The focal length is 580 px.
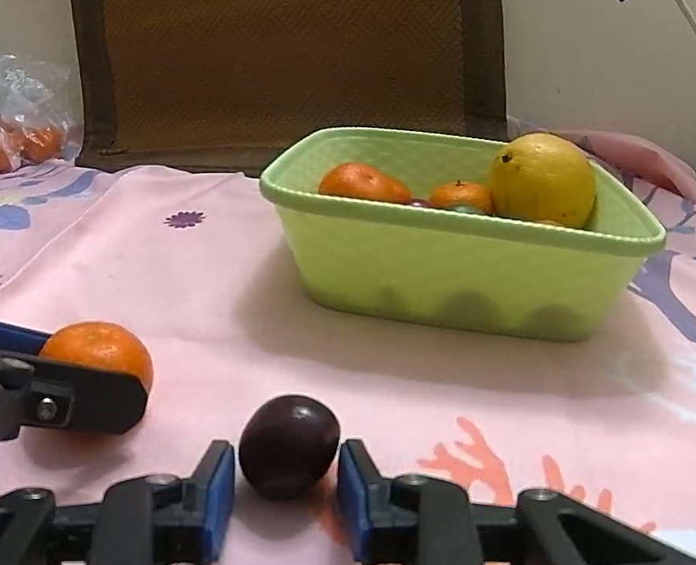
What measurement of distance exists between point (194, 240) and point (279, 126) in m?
0.213

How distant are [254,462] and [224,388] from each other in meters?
0.065

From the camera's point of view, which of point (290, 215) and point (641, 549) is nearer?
point (641, 549)

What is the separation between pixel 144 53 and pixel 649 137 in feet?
1.525

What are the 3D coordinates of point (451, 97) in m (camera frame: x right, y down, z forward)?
(0.088, -0.155, 0.469)

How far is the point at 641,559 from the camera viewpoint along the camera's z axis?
68mm

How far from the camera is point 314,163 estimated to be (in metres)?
0.314

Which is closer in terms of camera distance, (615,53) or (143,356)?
(143,356)

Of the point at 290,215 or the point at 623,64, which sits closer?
the point at 290,215

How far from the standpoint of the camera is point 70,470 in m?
0.150

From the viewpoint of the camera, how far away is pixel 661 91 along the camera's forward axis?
465mm

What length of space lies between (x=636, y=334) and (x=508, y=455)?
0.110 m

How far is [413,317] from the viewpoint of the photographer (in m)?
0.236

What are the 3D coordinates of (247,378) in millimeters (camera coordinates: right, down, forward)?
(-34, 33, 197)

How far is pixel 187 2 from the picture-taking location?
0.451 metres

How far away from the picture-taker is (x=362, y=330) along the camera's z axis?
231mm

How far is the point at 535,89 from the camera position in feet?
1.562
